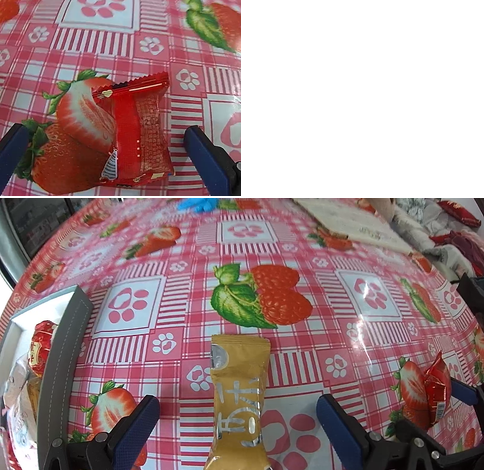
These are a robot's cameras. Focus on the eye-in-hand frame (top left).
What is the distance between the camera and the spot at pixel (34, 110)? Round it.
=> 0.12 m
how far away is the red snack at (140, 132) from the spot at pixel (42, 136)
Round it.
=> 0.06 m
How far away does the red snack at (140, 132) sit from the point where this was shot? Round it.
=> 0.09 m
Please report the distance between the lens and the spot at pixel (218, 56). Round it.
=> 0.15 m
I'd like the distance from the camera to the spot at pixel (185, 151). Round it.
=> 0.11 m
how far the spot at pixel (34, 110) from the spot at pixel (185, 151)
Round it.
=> 0.10 m
